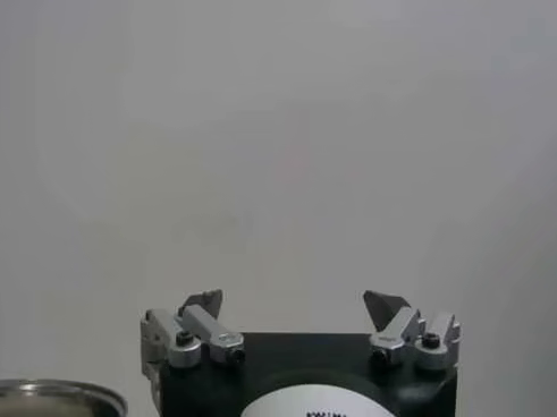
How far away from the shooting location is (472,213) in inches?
22.02

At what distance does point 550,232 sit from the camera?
1.849ft

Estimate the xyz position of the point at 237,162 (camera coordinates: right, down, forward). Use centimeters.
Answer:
(-6.3, -7.1, 57.6)

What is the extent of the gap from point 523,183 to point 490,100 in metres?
0.133

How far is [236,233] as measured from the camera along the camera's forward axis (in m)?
0.585

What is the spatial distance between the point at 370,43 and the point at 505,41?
0.196m

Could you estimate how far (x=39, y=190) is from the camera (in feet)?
1.941

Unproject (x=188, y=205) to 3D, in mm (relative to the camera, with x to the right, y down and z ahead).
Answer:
(-142, -4, 586)

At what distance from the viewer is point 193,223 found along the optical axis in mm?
587

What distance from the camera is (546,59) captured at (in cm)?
53.8

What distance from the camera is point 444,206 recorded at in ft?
1.841

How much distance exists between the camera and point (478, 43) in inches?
21.35

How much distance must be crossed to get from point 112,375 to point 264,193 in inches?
15.64

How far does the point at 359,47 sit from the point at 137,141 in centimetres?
36.6

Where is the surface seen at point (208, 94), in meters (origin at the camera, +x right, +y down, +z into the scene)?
(-0.108, -0.174, 0.568)

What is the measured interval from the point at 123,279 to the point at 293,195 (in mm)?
308

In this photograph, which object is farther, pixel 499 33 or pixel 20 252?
pixel 20 252

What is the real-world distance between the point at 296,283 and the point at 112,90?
1.365 feet

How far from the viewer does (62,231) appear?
1.959 feet

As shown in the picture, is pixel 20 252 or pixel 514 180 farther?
pixel 20 252
